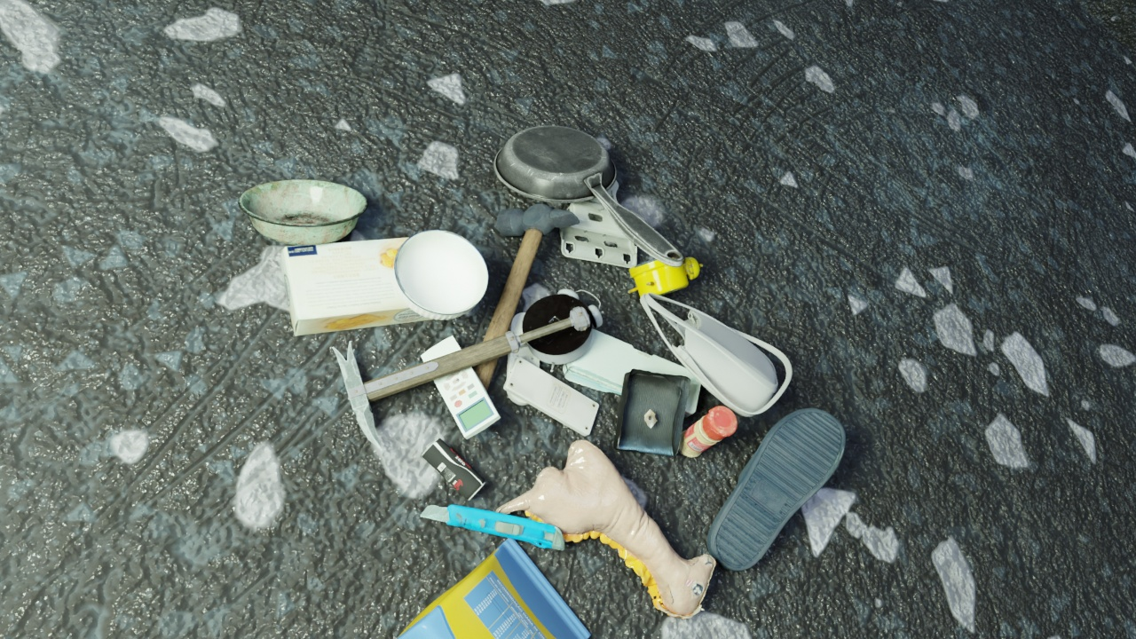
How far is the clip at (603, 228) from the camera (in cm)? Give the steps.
Endpoints: (560, 247), (638, 247)
Real span: about 11.9 cm
Span in the image = 638 - 560 = 78 px
Focal length: about 810 px
Depth = focal length * real span / span in the image = 810 * 11.9 / 78 = 123.6 cm
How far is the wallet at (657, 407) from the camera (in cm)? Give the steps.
Endpoints: (657, 373), (646, 453)
Real span: about 11.0 cm
Span in the image = sqrt((657 - 646)^2 + (453 - 373)^2) = 81 px
Depth = focal length * real span / span in the image = 810 * 11.0 / 81 = 110.0 cm
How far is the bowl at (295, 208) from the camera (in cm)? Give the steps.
Endpoints: (239, 203), (367, 203)
Real span: about 16.4 cm
Span in the image = 367 - 239 = 128 px
Depth = focal length * real span / span in the image = 810 * 16.4 / 128 = 103.8 cm
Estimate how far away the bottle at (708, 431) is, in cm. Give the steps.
Endpoints: (680, 450), (736, 415)
Real span: about 9.0 cm
Span in the image = sqrt((736 - 680)^2 + (450 - 415)^2) = 66 px
Depth = focal length * real span / span in the image = 810 * 9.0 / 66 = 110.5 cm
